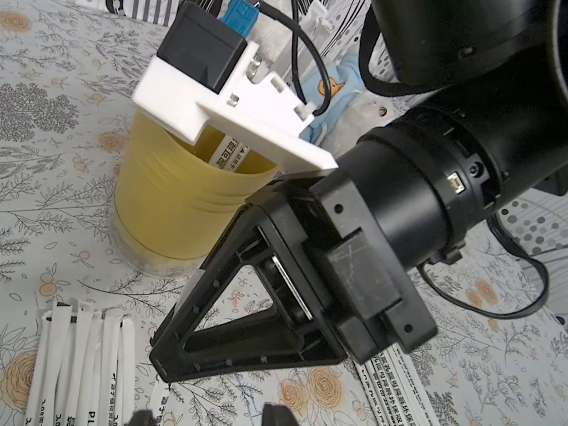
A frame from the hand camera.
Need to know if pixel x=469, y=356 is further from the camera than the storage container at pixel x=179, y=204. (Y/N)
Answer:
Y
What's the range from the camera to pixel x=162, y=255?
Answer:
~30.1 centimeters
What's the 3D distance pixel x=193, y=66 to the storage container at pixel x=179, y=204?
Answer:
~12.5 centimeters
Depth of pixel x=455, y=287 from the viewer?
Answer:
~58.9 centimeters
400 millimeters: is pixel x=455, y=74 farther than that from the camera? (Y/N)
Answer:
N
